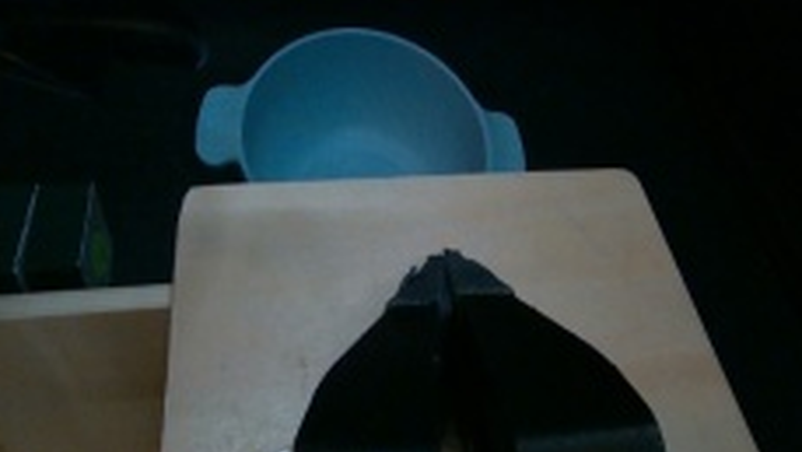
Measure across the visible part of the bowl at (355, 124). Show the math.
Real span ≈ 14.8 cm
Edges: (202, 110), (472, 98)
Span in pixels = √((472 - 202)² + (110 - 98)²) = 270 px
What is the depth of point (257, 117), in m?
0.288
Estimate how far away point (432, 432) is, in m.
0.075
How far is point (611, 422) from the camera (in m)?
0.074
